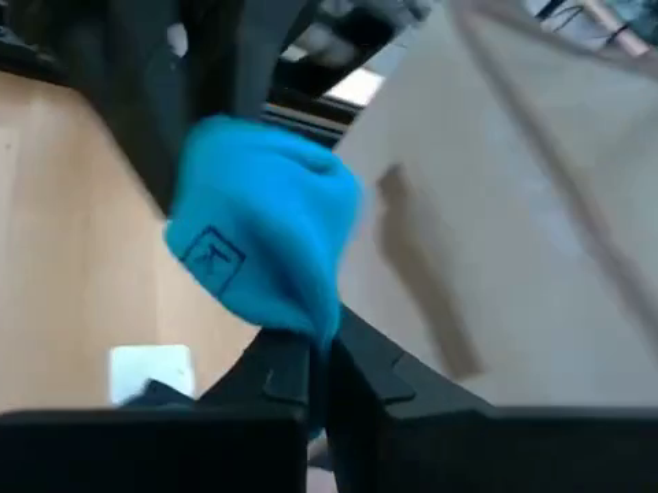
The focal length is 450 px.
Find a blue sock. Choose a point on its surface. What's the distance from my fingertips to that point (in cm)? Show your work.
Where the fingertips would meet: at (309, 322), depth ≈ 10.9 cm
Blue sock: at (267, 196), depth ≈ 9.0 cm
Forward = object depth - fingertip depth = 9.0 - 10.9 = -1.9 cm
Right of the fingertips ≈ -1.0 cm
Down from the fingertips ≈ -2.9 cm
Distance = √(forward² + right² + down²) = √((-1.9)² + (-1.0)² + (-2.9)²) = 3.6 cm
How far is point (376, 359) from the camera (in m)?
0.072
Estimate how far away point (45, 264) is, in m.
0.274
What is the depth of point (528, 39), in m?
0.302
